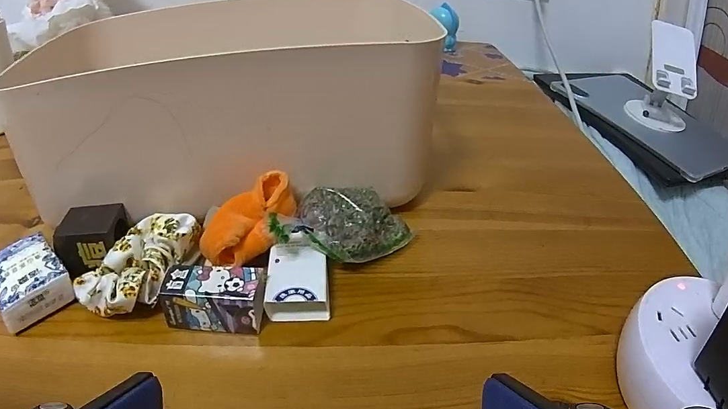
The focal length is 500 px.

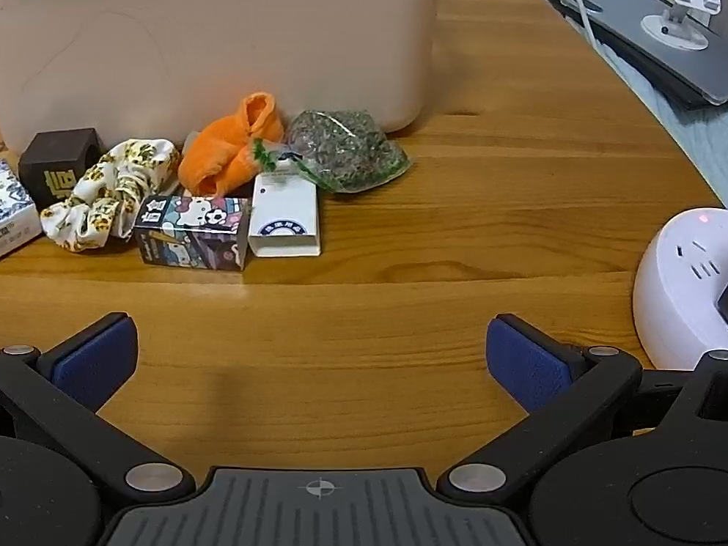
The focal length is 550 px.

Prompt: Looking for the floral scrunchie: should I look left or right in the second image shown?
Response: left

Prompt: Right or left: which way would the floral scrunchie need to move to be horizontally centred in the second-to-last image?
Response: right

